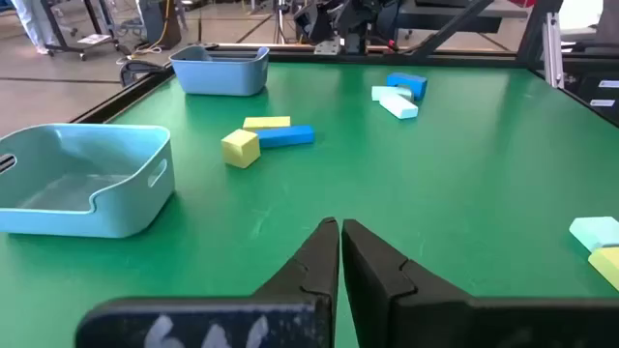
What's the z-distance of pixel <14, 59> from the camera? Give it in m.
3.062 m or so.
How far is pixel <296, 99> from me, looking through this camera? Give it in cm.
Around 59.1 cm.
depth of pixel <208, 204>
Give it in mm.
Around 359 mm.
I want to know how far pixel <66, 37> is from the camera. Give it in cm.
Depth: 347.4 cm.
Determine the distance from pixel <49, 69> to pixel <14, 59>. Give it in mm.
Approximately 581 mm.
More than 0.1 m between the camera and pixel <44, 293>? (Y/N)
Y
